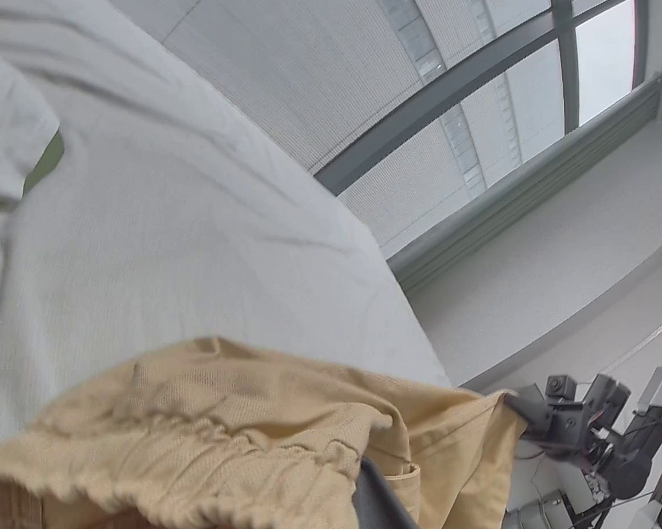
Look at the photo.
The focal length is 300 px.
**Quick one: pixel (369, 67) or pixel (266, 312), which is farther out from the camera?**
The farther one is pixel (369, 67).

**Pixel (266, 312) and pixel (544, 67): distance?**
My estimate is 77.2 inches.

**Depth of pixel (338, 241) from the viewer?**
Roughly 35.2 inches from the viewpoint.

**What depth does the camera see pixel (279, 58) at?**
Roughly 40.1 inches from the viewpoint.

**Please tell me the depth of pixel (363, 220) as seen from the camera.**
66.1 inches, roughly.

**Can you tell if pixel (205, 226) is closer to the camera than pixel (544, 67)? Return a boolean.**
true

